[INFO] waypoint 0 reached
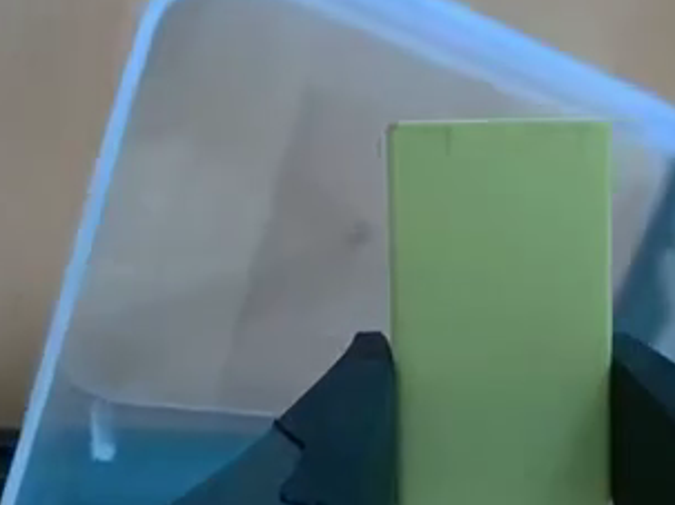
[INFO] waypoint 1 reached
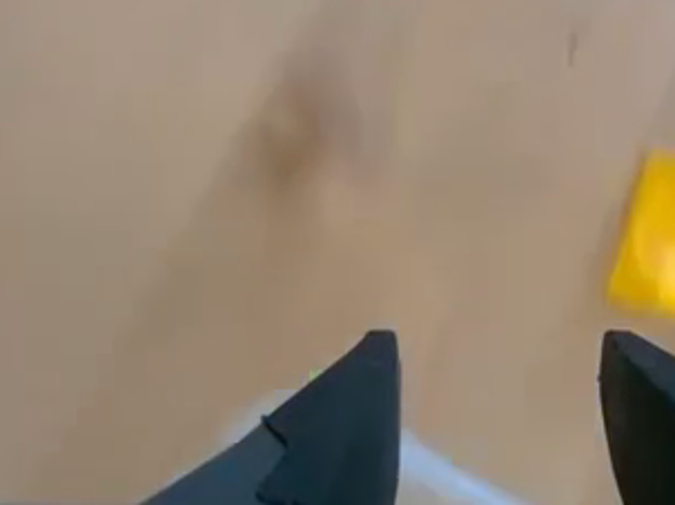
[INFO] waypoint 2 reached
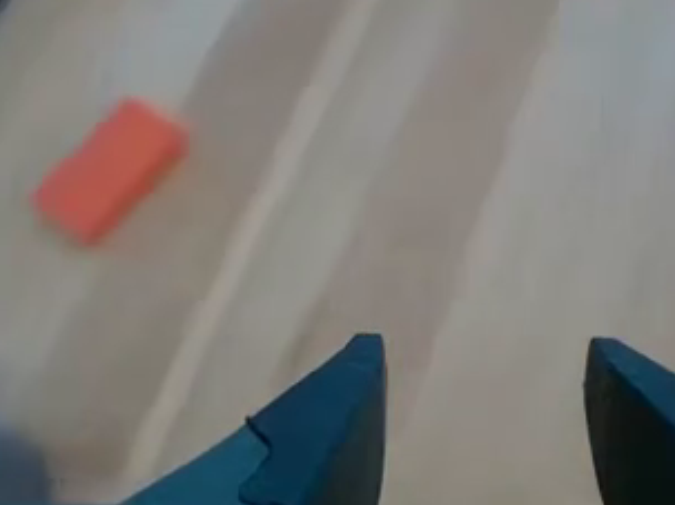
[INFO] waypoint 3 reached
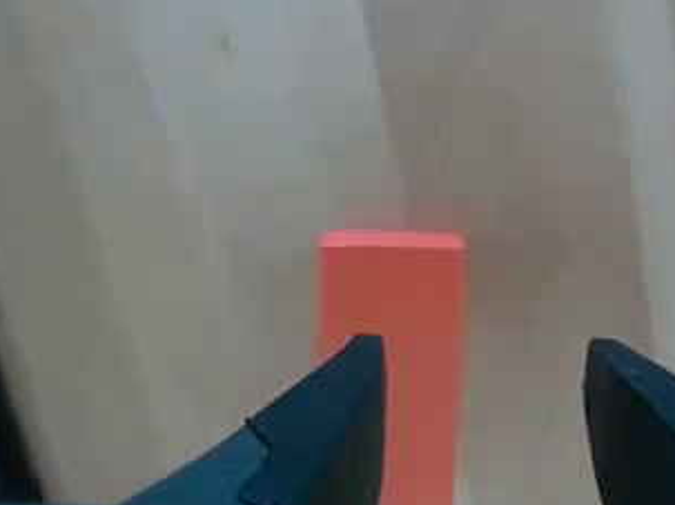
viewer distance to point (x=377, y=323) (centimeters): 14.3
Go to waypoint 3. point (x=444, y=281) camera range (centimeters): 14.0
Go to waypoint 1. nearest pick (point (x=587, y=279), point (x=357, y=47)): point (x=357, y=47)
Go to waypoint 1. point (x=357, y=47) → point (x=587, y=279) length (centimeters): 13.6
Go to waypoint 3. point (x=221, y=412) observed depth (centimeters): 16.9
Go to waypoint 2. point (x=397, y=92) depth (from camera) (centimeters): 32.9
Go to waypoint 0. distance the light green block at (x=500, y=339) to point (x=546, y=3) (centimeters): 16.2
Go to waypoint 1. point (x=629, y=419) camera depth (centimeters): 8.5
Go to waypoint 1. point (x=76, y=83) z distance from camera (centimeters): 21.7
